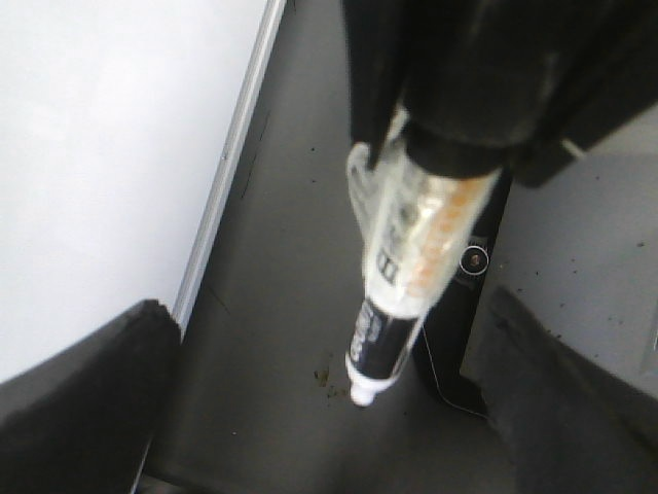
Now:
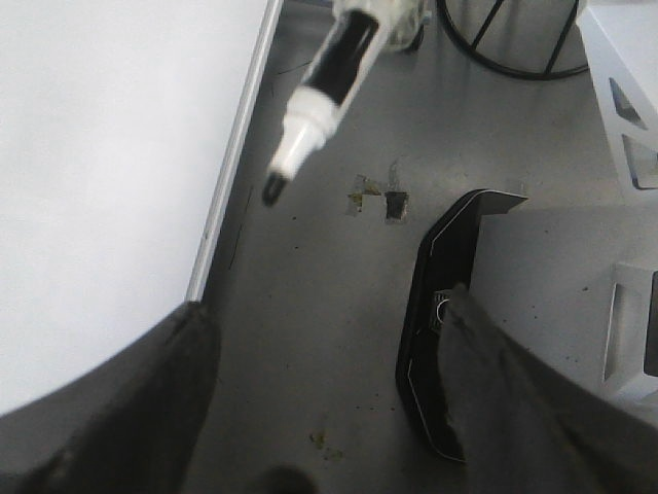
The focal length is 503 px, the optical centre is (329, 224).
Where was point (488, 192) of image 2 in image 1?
hidden
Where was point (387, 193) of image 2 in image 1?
hidden
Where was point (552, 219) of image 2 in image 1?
[606, 166]
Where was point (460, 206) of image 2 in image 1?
hidden
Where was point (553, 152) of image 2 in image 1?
hidden
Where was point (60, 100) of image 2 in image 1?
out of view
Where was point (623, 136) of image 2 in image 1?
out of view
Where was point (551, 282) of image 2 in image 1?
[598, 235]
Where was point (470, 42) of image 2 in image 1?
out of view
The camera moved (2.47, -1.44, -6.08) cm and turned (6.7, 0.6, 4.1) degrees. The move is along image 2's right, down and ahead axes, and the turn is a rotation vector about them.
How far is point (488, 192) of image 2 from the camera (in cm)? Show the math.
Same point in image 1: hidden, so can't triangulate
Depth ~ 98.2 cm
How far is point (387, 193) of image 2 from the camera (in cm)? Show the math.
Same point in image 1: hidden, so can't triangulate
Depth ~ 113.0 cm
